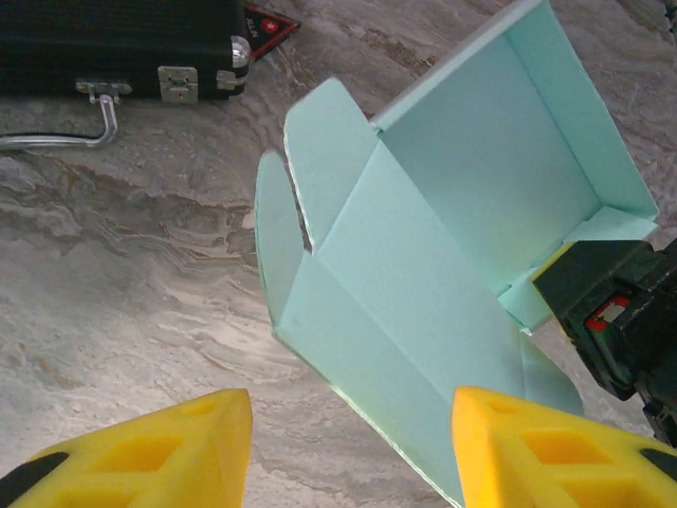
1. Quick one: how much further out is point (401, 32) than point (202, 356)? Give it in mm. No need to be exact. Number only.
144
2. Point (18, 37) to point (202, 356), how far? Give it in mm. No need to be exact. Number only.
232
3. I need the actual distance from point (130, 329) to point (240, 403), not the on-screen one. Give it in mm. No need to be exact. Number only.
236
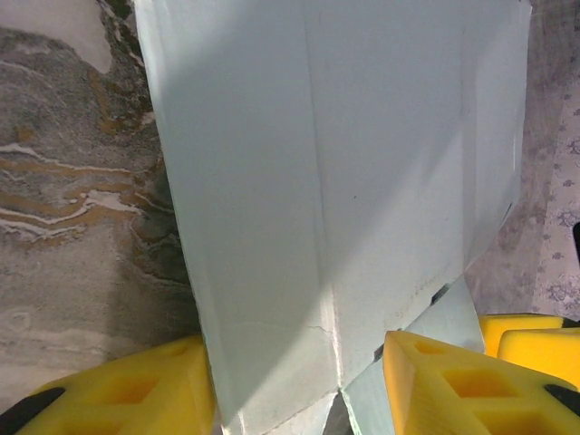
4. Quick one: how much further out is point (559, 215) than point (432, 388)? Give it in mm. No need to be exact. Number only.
495
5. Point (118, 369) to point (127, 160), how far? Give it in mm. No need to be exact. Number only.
44
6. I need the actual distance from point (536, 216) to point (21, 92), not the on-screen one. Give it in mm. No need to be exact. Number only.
514
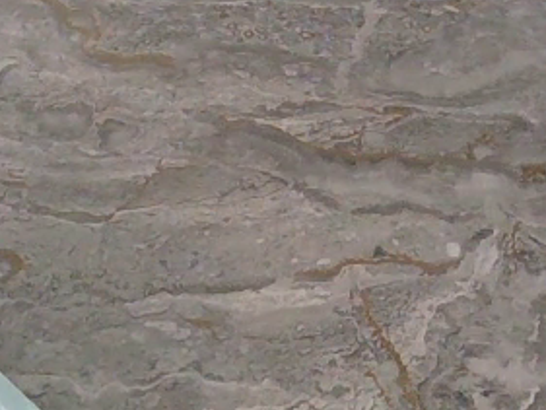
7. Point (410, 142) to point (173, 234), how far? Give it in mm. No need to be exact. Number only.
82
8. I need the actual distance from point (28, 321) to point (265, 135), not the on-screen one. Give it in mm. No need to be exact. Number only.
92
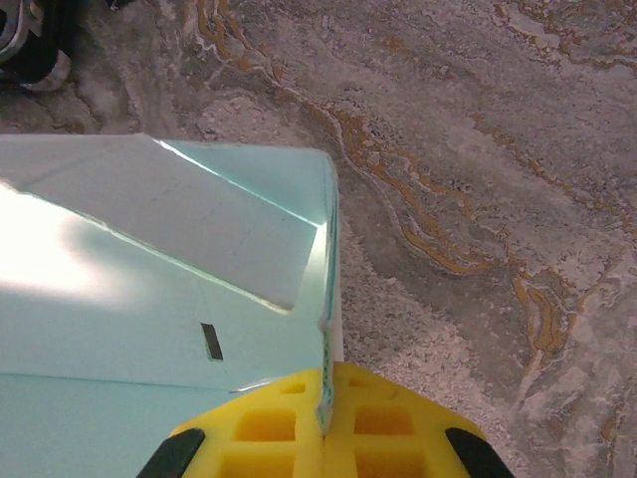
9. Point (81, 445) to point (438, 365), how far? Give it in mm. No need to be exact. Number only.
137
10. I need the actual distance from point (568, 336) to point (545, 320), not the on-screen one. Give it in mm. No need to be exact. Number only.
10
